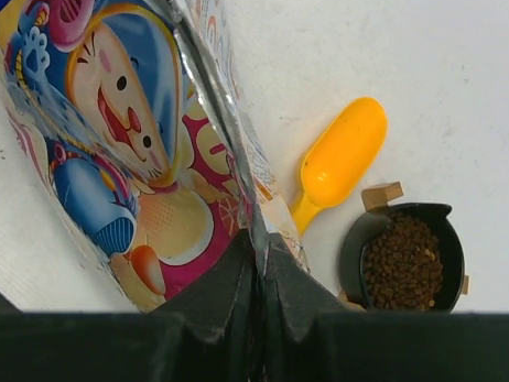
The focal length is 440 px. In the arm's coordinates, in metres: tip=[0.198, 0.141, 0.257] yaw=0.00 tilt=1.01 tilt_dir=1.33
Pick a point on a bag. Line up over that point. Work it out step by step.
Bag: pixel (105, 109)
Going straight down, the gripper lands at: (159, 231)
Error right in the image ≈ -0.051 m
Error up in the image ≈ 0.057 m
Image right, in the arm's axes = (cos(yaw), sin(yaw)) = (cos(0.00), sin(0.00)) = (1.000, 0.000)
Image up, in the arm's axes = (-sin(yaw), cos(yaw)) = (0.000, 1.000)
Move = error right × image right + error up × image up = -0.051 × (1.000, 0.000) + 0.057 × (0.000, 1.000) = (-0.051, 0.057) m
Target = tip + move = (0.198, 0.141) + (-0.051, 0.057) = (0.147, 0.198) m
Length of the move = √((-0.051)² + 0.057²) = 0.076 m
Lined up already (within 0.02 m)? 0.076 ≥ 0.02, so no
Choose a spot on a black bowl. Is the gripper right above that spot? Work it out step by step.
Black bowl: pixel (349, 270)
Going straight down, the gripper lands at: (159, 231)
Error right in the image ≈ 0.182 m
Error up in the image ≈ -0.039 m
Image right, in the arm's axes = (cos(yaw), sin(yaw)) = (cos(0.00), sin(0.00)) = (1.000, 0.000)
Image up, in the arm's axes = (-sin(yaw), cos(yaw)) = (0.000, 1.000)
Move = error right × image right + error up × image up = 0.182 × (1.000, 0.000) + (-0.039) × (0.000, 1.000) = (0.182, -0.039) m
Target = tip + move = (0.198, 0.141) + (0.182, -0.039) = (0.380, 0.102) m
Length of the move = √(0.182² + (-0.039)²) = 0.186 m
Lined up (within 0.02 m)? 0.186 ≥ 0.02, so no
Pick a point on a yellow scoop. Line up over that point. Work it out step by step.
Yellow scoop: pixel (342, 155)
Going straight down, the gripper lands at: (159, 231)
Error right in the image ≈ 0.167 m
Error up in the image ≈ 0.073 m
Image right, in the arm's axes = (cos(yaw), sin(yaw)) = (cos(0.00), sin(0.00)) = (1.000, 0.000)
Image up, in the arm's axes = (-sin(yaw), cos(yaw)) = (0.000, 1.000)
Move = error right × image right + error up × image up = 0.167 × (1.000, 0.000) + 0.073 × (0.000, 1.000) = (0.167, 0.073) m
Target = tip + move = (0.198, 0.141) + (0.167, 0.073) = (0.365, 0.214) m
Length of the move = √(0.167² + 0.073²) = 0.182 m
Lined up already (within 0.02 m)? 0.182 ≥ 0.02, so no
